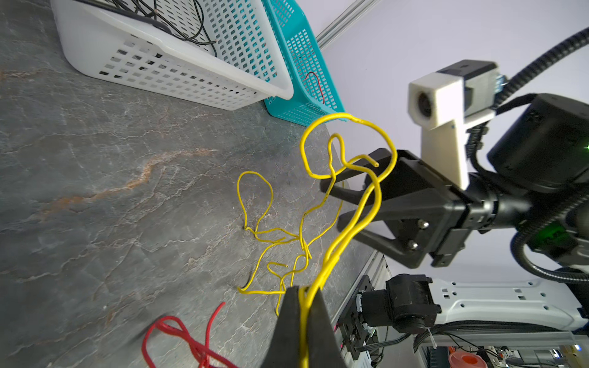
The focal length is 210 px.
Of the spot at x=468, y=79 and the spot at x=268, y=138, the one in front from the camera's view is the spot at x=468, y=79.
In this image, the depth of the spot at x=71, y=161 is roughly 170mm.
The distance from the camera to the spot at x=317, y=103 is 403mm.
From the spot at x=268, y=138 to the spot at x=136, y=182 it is 247mm.
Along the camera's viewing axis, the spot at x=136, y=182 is 202mm out.
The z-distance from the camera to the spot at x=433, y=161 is 182mm.
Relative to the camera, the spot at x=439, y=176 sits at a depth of 180mm.
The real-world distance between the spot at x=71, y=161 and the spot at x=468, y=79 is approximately 300mm.
